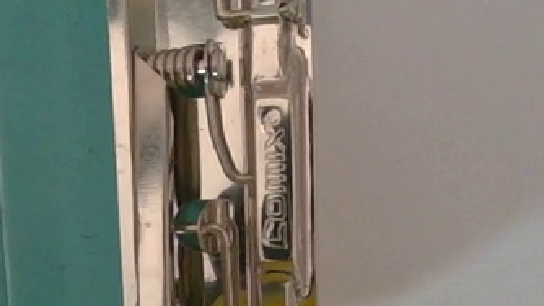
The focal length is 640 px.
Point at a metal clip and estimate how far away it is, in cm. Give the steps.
Position in the image: (209, 15)
Edges: (117, 164), (312, 154)
Size in the image = sqrt((312 - 117)^2 + (164 - 154)^2) = 195 px
Physical size ≈ 3.0 cm
Distance from the camera = focal length * physical size / size in the image = 640 * 3.0 / 195 = 9.8 cm
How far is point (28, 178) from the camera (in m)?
0.105
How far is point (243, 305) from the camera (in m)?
0.100
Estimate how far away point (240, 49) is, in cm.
9.6
